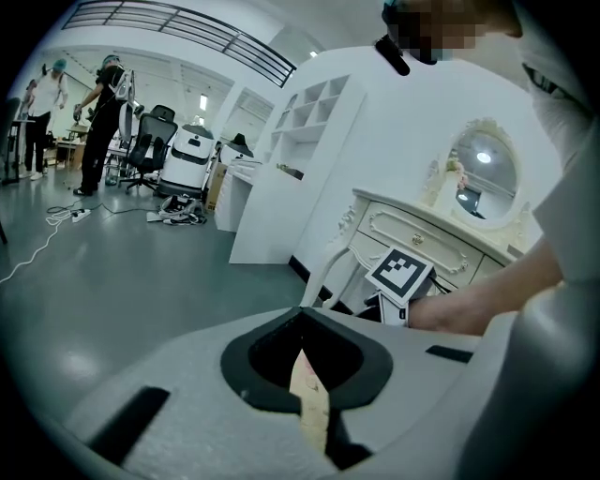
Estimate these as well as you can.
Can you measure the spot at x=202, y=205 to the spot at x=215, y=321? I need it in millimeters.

Approximately 1477 mm

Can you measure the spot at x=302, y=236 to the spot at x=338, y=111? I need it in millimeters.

Approximately 1128 mm

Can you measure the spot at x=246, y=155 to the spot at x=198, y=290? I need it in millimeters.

Approximately 2106 mm

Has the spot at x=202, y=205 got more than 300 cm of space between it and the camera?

Nope

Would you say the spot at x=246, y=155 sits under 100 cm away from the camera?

Nope

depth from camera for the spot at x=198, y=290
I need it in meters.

Approximately 0.637 m

